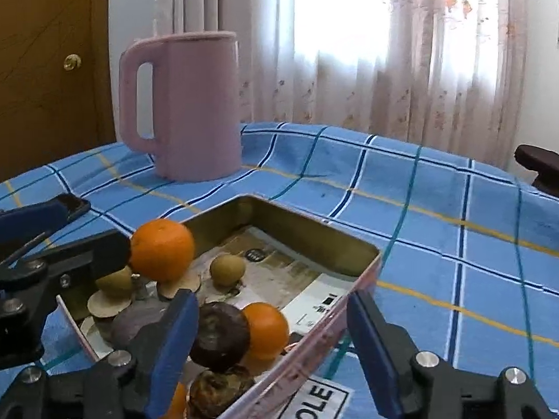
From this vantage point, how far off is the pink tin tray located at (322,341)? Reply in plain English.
Roughly 17.7 cm.
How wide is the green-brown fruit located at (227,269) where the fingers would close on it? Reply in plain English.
Somewhere near 2.8 cm.
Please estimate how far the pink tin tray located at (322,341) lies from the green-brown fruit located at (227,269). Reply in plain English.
About 10.0 cm, straight-line.
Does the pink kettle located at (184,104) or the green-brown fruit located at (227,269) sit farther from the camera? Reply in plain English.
The farther one is the pink kettle.
